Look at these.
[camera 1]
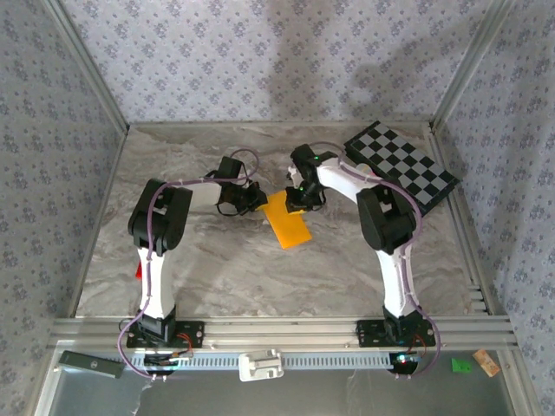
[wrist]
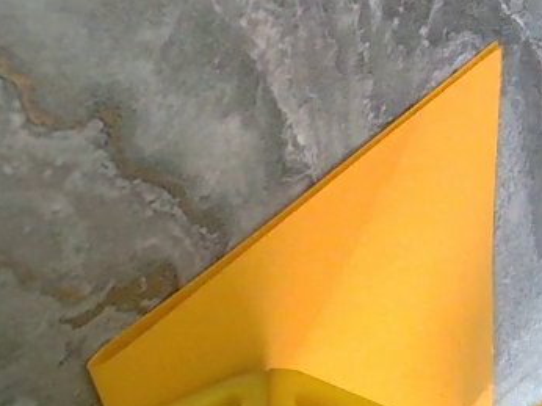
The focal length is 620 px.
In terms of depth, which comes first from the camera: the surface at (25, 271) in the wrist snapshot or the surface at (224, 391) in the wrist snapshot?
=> The surface at (25, 271) in the wrist snapshot
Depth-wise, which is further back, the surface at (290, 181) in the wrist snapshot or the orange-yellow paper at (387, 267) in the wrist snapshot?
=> The orange-yellow paper at (387, 267) in the wrist snapshot
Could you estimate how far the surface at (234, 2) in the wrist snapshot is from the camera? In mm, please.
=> 69 mm
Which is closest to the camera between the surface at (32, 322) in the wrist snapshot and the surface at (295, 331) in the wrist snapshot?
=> The surface at (32, 322) in the wrist snapshot
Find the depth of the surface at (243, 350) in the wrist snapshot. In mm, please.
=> 88 mm
